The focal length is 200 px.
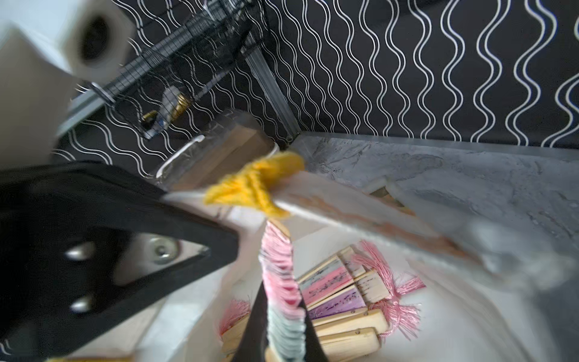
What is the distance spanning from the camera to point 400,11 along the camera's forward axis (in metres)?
0.331

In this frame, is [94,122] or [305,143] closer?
[94,122]

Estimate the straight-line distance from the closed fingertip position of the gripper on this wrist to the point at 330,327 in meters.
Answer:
0.198

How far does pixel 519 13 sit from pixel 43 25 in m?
0.457

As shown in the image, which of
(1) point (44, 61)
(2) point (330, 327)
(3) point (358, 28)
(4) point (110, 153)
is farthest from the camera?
(4) point (110, 153)

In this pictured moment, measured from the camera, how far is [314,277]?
0.280m

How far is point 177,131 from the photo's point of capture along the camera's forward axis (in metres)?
0.540

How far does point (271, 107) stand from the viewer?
0.693 metres

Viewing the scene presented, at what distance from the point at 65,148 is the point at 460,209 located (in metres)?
0.728

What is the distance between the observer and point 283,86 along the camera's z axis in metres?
0.626

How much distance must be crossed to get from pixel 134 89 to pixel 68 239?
1.666ft

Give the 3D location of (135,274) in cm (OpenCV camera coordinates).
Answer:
(-7.0, 4.3, 9.6)

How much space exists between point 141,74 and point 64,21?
1.603 ft

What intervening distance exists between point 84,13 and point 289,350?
129mm

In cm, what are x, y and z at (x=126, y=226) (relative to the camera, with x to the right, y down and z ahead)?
(-6.4, 1.9, 8.3)

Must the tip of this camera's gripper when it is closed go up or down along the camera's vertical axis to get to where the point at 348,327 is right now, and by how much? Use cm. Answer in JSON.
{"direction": "down", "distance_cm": 11.4}

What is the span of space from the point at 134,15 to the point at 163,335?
577 millimetres

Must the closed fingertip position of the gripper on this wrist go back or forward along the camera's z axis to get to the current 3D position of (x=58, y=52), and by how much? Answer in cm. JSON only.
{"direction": "back", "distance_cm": 2.5}

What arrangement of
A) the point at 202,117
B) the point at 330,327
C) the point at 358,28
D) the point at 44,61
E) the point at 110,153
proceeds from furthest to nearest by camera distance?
the point at 202,117
the point at 110,153
the point at 358,28
the point at 330,327
the point at 44,61

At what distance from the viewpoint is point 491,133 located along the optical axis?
35.8cm

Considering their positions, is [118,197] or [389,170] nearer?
[118,197]

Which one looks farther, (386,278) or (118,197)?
(386,278)

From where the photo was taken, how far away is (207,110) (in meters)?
0.572

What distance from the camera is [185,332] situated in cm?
11.7

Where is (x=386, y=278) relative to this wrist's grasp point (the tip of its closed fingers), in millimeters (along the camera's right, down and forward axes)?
(132, 68, 161)

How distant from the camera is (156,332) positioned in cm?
11.4

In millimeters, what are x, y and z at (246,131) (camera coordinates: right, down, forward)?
(-76, -93, 429)
